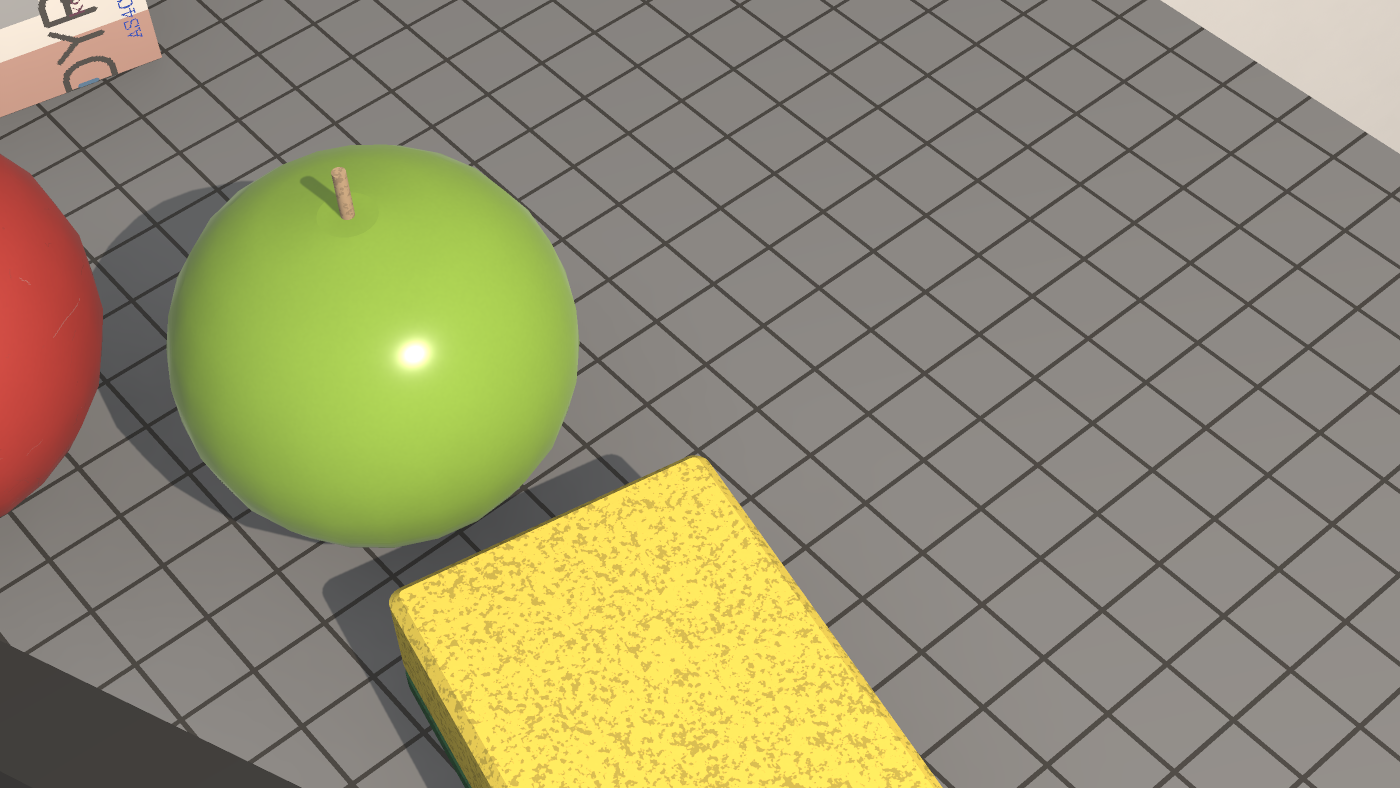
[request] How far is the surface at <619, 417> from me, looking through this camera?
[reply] 428mm
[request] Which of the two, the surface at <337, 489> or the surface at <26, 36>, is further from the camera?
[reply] the surface at <26, 36>
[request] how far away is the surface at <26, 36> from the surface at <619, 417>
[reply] 162mm
